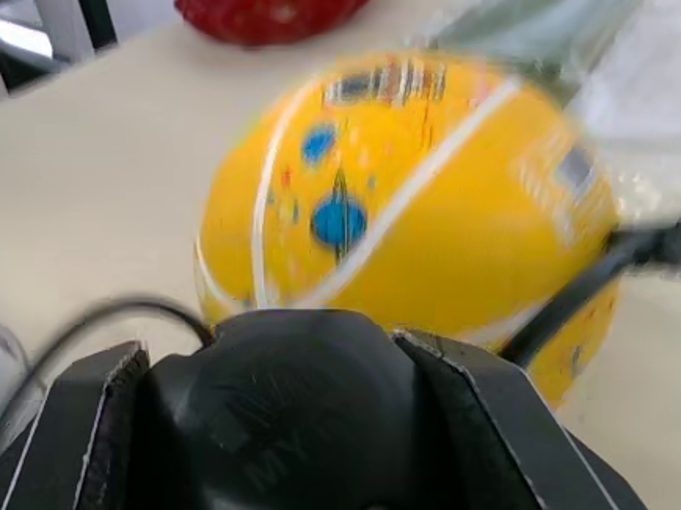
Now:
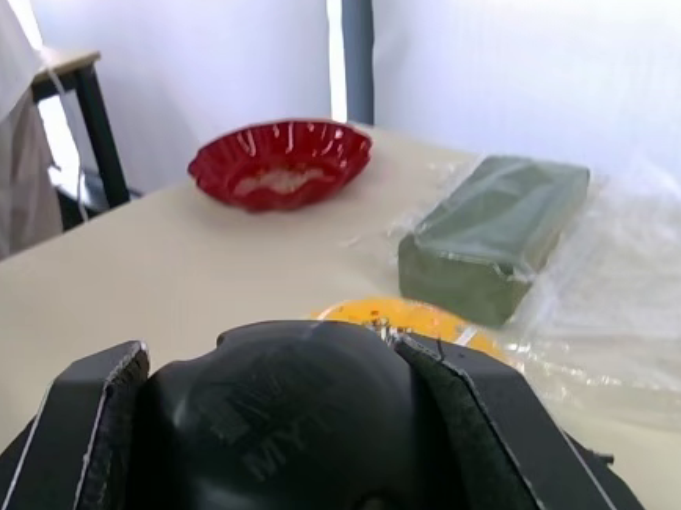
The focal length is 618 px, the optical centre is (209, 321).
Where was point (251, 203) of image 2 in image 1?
[248, 36]
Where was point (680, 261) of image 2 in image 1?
out of view
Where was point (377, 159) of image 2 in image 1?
out of view
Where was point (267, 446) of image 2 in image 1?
on the gripper
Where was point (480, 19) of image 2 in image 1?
out of view
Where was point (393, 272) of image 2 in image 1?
hidden
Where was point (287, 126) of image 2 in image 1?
out of view
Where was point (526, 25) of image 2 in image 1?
out of view
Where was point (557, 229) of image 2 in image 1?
[614, 26]
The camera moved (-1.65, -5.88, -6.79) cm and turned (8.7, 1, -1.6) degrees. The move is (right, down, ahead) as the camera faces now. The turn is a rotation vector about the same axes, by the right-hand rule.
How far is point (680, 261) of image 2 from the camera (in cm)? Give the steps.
In image 1: out of view, so can't triangulate
Depth ≈ 52.7 cm
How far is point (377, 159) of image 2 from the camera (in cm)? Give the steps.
In image 1: out of view, so can't triangulate
Depth ≈ 86.6 cm
